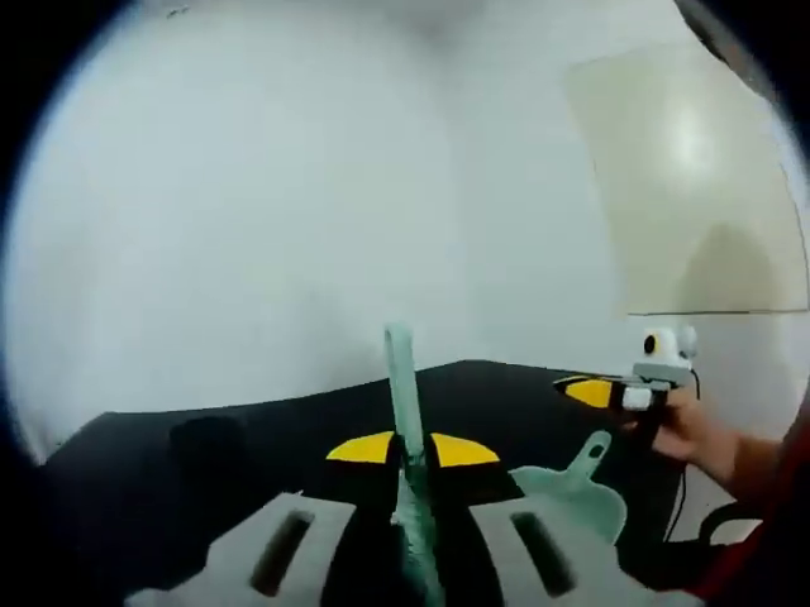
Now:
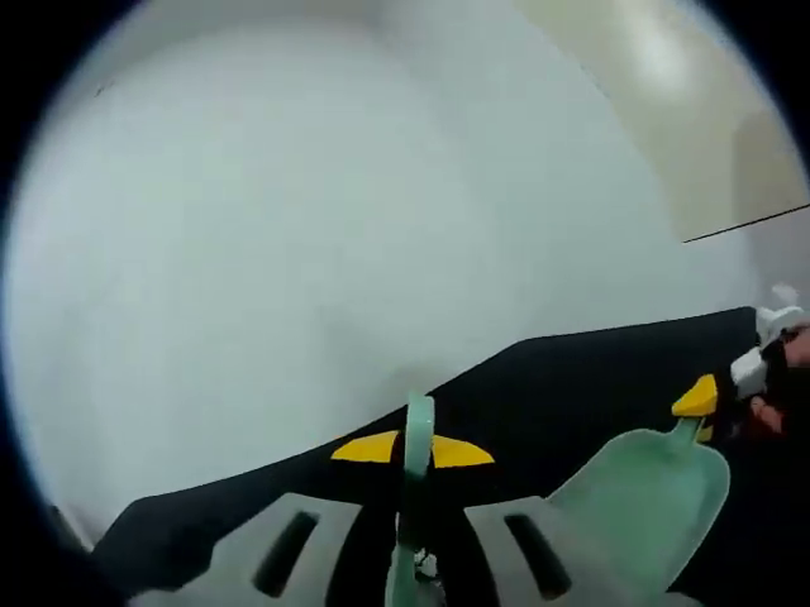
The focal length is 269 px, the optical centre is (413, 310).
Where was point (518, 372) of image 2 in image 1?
[459, 381]
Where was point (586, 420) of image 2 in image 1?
[498, 422]
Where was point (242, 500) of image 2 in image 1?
[211, 426]
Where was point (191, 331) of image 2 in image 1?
[201, 274]
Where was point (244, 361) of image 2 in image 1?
[241, 312]
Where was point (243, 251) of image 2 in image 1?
[264, 220]
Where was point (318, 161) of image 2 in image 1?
[346, 161]
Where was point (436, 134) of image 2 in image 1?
[451, 165]
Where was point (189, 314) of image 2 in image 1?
[203, 259]
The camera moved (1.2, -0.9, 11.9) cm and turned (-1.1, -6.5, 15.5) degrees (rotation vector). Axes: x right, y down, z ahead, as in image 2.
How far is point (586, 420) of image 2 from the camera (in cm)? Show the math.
Match in image 1: (498, 422)
Lens distortion: too large to triangulate
Depth by eye: about 25.9 cm
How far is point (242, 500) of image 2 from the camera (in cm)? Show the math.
Match in image 1: (211, 426)
Lens distortion: too large to triangulate
Depth by eye: about 29.0 cm
